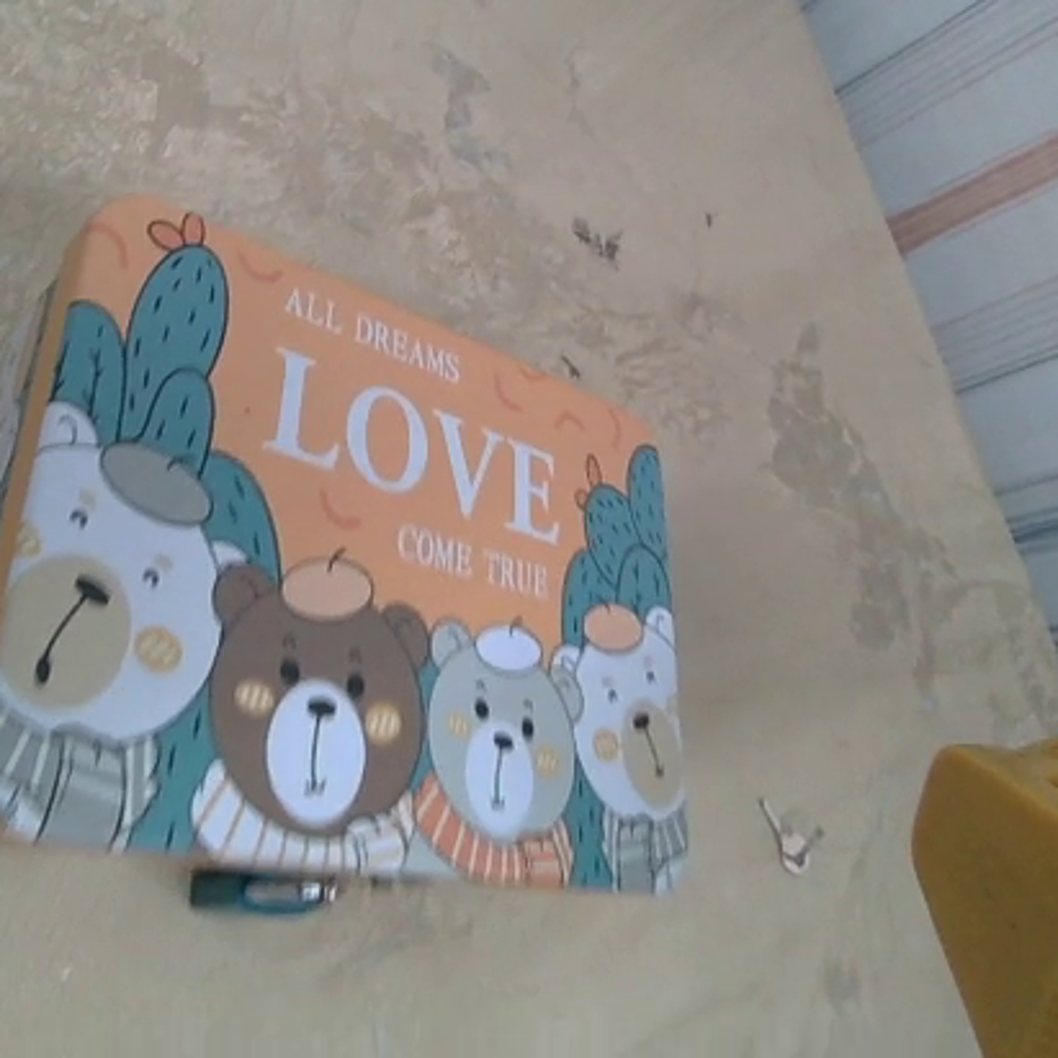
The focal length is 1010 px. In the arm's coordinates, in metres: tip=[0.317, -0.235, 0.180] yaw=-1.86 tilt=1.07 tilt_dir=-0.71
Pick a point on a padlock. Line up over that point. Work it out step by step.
Padlock: at (261, 891)
Going straight down, the gripper lands at: (55, 854)
Offset right in the picture ≈ 0.062 m
Offset up in the picture ≈ -0.001 m
Picture right, in the arm's axes = (cos(yaw), sin(yaw)) = (cos(-1.86), sin(-1.86)) = (-0.285, -0.958)
Picture up, in the arm's axes = (-sin(yaw), cos(yaw)) = (0.958, -0.285)
Move = offset right · picture right + offset up · picture up = 0.062 · (-0.285, -0.958) + (-0.001) · (0.958, -0.285) = (-0.019, -0.059) m
Goal = tip + move = (0.317, -0.235) + (-0.019, -0.059) = (0.298, -0.294) m
Length of the move = √((-0.019)² + (-0.059)²) = 0.062 m
Lined up to begin with (within 0.02 m)? 0.062 ≥ 0.02, so no
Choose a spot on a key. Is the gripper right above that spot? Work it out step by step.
Key: at (788, 837)
Going straight down, the gripper lands at: (55, 854)
Offset right in the picture ≈ 0.310 m
Offset up in the picture ≈ 0.027 m
Picture right, in the arm's axes = (cos(yaw), sin(yaw)) = (cos(-1.86), sin(-1.86)) = (-0.285, -0.958)
Picture up, in the arm's axes = (-sin(yaw), cos(yaw)) = (0.958, -0.285)
Move = offset right · picture right + offset up · picture up = 0.310 · (-0.285, -0.958) + 0.027 · (0.958, -0.285) = (-0.062, -0.305) m
Goal = tip + move = (0.317, -0.235) + (-0.062, -0.305) = (0.255, -0.540) m
Length of the move = √((-0.062)² + (-0.305)²) = 0.311 m
Lined up (within 0.02 m)? 0.311 ≥ 0.02, so no
